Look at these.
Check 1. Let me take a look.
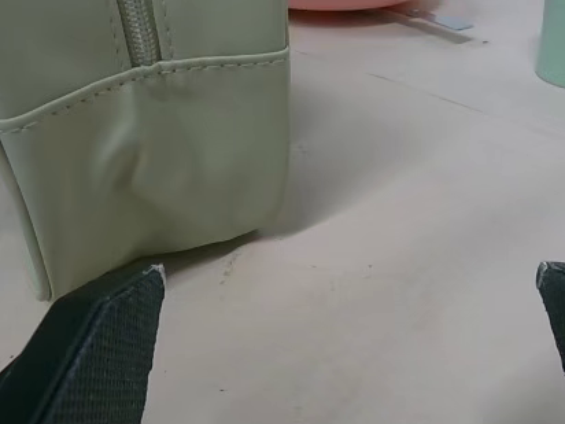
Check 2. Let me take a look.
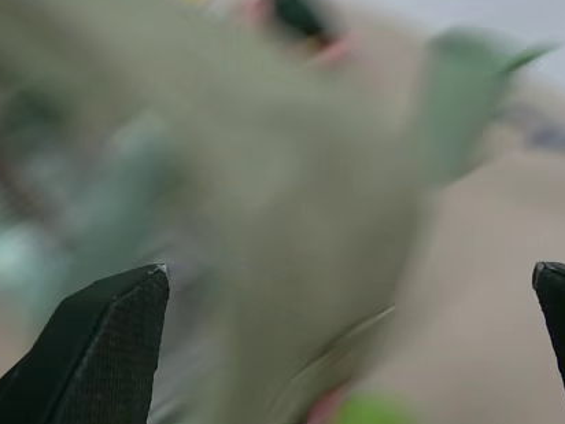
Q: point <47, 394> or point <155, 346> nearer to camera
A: point <47, 394>
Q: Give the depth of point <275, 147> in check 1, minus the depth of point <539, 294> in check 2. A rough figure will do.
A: 0.09 m
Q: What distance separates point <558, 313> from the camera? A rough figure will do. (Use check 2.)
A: 0.09 m
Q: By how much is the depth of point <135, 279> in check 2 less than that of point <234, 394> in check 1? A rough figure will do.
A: 0.06 m
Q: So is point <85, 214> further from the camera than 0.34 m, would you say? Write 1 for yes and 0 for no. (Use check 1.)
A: 0
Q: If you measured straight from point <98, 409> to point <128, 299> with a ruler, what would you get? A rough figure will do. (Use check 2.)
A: 0.02 m
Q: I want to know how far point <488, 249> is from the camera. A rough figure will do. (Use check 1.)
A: 0.20 m
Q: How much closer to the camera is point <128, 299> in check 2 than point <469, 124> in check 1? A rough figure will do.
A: 0.20 m
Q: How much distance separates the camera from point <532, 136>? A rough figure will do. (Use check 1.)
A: 0.28 m
